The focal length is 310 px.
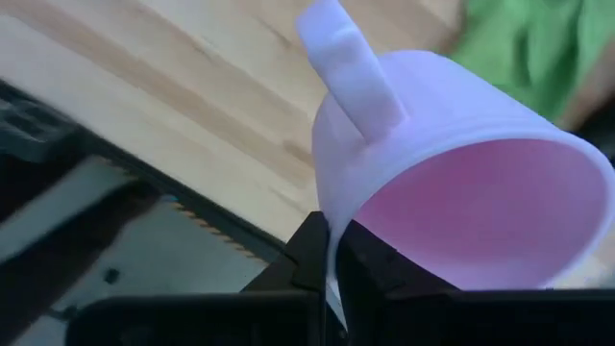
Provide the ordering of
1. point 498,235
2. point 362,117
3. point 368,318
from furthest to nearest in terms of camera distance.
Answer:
point 498,235
point 362,117
point 368,318

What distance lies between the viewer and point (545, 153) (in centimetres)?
10.5

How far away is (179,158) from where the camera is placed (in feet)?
1.095

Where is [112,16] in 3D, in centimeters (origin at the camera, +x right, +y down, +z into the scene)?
(-17.5, -14.0, 27.8)

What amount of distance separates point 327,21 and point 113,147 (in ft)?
1.085

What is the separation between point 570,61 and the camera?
0.831 ft

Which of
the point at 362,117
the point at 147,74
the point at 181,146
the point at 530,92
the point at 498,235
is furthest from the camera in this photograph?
the point at 181,146

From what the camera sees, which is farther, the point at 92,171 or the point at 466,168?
the point at 92,171

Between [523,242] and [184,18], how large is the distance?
0.298 meters

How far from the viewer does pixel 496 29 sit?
246 mm

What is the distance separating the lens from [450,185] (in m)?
0.148

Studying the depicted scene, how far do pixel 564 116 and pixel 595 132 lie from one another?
2.9 cm

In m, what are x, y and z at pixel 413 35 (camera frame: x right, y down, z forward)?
(0.094, -0.121, 0.273)

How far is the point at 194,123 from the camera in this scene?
1.040ft

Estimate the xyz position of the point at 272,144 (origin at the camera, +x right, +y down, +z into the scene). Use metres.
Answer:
(-0.035, -0.029, 0.323)

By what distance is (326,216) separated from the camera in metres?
0.100

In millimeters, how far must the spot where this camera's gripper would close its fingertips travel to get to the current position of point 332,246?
19

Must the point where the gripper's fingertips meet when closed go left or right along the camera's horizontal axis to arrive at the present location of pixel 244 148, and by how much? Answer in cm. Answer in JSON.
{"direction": "left", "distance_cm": 7.5}

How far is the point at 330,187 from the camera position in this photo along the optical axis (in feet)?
0.338

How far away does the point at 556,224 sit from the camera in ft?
0.356

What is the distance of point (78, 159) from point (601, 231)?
408 mm

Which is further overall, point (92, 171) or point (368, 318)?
point (92, 171)

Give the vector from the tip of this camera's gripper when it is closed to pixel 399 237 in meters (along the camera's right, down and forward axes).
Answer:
(0.033, 0.012, 0.036)

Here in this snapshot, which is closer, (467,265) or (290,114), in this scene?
(467,265)

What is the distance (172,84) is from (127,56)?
0.047 meters

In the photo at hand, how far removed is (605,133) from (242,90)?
0.333 meters

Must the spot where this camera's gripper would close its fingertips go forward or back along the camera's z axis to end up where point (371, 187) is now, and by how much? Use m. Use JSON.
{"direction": "back", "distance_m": 0.027}
